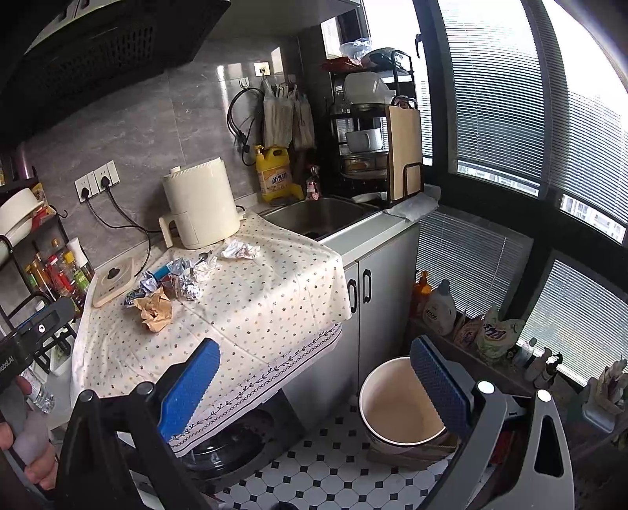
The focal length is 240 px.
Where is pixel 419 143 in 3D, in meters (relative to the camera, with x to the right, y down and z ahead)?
(0.362, -0.430, 0.687)

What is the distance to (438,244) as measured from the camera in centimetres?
90.7

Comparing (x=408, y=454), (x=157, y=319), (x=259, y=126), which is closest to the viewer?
(x=157, y=319)

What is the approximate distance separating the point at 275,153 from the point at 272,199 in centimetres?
19.8

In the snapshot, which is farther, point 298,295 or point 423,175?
point 423,175

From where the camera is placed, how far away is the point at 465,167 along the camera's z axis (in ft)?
2.15

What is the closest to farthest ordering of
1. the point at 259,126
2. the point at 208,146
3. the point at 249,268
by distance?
the point at 249,268
the point at 208,146
the point at 259,126

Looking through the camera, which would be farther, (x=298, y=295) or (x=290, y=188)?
(x=290, y=188)

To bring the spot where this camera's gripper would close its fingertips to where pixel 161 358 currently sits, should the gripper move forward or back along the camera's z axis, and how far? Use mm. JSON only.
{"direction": "forward", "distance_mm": 235}

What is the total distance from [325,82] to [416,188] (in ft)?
1.89

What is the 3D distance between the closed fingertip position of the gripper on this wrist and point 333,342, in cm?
58.1

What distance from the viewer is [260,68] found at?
2.373 ft

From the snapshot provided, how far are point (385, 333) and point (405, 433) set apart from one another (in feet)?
1.50

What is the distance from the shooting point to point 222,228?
0.70 meters

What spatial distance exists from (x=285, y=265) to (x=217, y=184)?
33.5 cm

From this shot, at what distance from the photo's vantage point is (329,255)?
562 mm

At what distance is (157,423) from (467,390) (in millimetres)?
103

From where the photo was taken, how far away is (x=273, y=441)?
772mm

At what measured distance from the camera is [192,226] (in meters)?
0.65

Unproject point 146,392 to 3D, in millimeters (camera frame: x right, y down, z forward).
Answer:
(-60, 44, 63)

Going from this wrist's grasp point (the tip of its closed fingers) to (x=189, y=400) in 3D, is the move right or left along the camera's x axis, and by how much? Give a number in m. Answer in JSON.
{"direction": "left", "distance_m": 0.052}

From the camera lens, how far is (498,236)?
671 millimetres

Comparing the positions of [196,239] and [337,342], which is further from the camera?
[337,342]

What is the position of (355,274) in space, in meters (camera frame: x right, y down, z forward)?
(0.115, 0.015, 0.654)

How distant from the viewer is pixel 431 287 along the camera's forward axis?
978 mm

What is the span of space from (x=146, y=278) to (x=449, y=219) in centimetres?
102.0

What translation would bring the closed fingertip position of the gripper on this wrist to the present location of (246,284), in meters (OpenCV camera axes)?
(-0.148, -0.003, 0.386)
